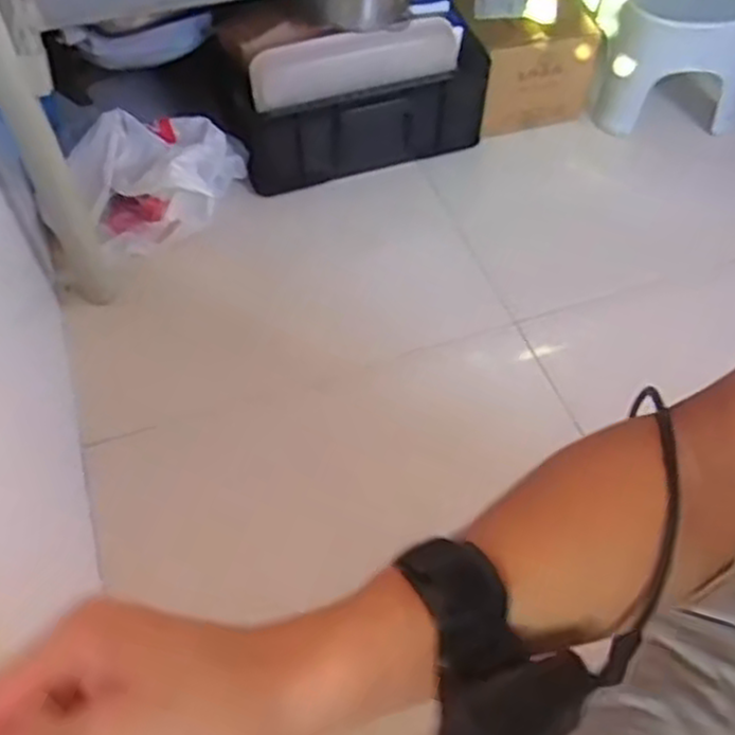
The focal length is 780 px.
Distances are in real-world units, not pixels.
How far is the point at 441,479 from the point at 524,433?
12.7 cm

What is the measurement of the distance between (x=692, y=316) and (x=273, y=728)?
1.02 m

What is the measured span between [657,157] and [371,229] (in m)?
0.54

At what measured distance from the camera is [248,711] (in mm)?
276

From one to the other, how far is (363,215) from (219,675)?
1.00m

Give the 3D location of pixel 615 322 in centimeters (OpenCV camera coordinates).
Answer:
(35.9, -6.5, 112.3)

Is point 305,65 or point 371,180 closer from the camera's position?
point 305,65

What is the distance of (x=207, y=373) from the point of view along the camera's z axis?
1.09 meters

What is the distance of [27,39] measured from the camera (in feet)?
2.70

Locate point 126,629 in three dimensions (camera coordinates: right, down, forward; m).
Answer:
(-0.089, 0.097, 0.288)

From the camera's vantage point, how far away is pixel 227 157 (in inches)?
47.59

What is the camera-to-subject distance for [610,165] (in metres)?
1.34

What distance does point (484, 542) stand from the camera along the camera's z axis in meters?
0.38

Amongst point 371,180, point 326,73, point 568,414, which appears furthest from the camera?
point 371,180

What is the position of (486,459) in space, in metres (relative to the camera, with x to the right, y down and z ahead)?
(0.159, 0.122, 1.037)

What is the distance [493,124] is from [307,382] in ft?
1.94

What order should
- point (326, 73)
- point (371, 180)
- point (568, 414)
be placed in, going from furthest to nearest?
point (371, 180), point (326, 73), point (568, 414)

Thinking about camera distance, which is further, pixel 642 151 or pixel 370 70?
pixel 642 151

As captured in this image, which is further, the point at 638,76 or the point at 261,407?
the point at 638,76

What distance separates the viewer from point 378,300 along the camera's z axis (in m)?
1.11

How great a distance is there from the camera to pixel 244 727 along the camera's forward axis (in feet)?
0.90

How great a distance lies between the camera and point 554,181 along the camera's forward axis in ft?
4.36

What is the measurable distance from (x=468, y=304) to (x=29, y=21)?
0.65 meters
